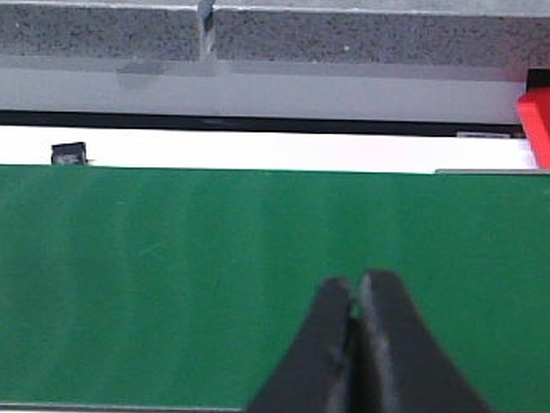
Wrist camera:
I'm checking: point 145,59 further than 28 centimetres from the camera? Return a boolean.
true
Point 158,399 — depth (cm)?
about 26.3 centimetres
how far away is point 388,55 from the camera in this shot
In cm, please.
about 51.3 centimetres
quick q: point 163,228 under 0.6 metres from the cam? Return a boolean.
true
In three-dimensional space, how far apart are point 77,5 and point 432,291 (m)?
about 0.336 metres
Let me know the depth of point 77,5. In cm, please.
about 52.4 centimetres
